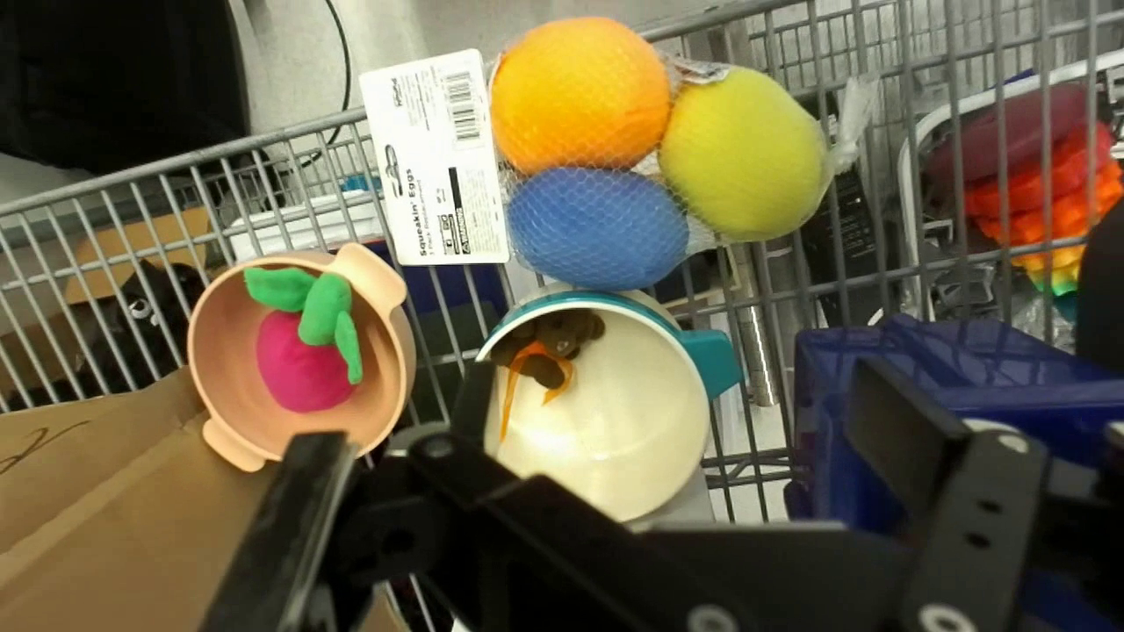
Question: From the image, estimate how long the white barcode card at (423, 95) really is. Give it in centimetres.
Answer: 10.5 centimetres.

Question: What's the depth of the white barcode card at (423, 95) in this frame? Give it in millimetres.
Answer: 320 millimetres.

